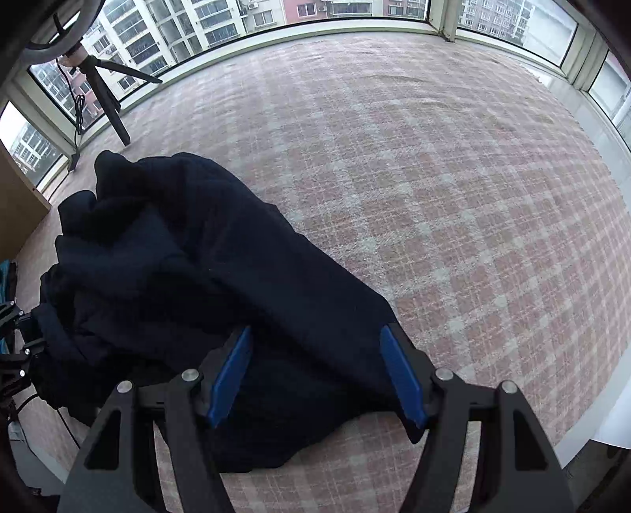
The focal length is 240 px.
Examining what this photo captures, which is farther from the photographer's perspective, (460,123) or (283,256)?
(460,123)

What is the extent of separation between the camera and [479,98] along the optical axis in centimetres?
24.2

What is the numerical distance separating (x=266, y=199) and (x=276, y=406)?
171mm

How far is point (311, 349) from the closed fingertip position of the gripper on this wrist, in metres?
0.012

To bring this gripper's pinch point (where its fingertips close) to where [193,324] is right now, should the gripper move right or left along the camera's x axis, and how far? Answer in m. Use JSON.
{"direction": "left", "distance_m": 0.078}

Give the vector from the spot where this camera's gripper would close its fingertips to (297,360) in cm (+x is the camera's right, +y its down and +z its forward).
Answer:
(-1.2, 2.1, 0.8)

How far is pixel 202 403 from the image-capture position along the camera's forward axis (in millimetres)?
62

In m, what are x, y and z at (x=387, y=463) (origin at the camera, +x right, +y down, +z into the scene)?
(0.052, 0.142, 0.124)

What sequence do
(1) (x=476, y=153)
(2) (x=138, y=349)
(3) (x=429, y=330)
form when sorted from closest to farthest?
1. (2) (x=138, y=349)
2. (3) (x=429, y=330)
3. (1) (x=476, y=153)

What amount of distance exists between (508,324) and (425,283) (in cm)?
8.3

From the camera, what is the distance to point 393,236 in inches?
7.28

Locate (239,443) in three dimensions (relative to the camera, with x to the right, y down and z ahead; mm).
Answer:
(-51, 120, 124)

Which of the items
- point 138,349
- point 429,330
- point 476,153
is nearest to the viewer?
point 138,349

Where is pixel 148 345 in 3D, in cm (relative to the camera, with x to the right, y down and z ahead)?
(-10.8, 5.2, 12.4)

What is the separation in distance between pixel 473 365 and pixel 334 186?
18.9 centimetres

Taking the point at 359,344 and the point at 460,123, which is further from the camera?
the point at 460,123

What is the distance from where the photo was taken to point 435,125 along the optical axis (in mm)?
224

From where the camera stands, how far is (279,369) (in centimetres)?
13.5

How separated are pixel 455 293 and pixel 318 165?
0.548 feet

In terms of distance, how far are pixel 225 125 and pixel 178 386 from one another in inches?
12.49

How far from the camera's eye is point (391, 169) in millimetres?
208

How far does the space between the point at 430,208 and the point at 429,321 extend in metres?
0.096

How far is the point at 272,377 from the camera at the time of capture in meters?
0.133

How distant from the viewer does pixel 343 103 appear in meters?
0.255

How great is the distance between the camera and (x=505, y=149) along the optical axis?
202 millimetres

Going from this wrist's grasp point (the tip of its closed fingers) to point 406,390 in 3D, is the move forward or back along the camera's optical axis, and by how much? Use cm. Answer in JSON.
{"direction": "back", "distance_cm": 5.1}

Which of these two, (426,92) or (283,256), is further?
(426,92)
